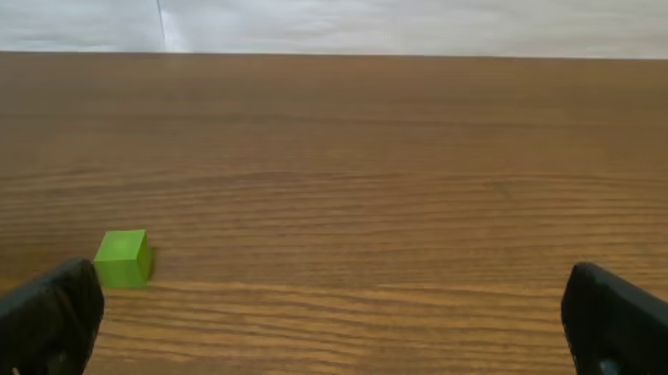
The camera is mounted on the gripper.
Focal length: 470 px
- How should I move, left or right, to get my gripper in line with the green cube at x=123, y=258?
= left
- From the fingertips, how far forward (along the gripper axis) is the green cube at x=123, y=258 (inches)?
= 5.0
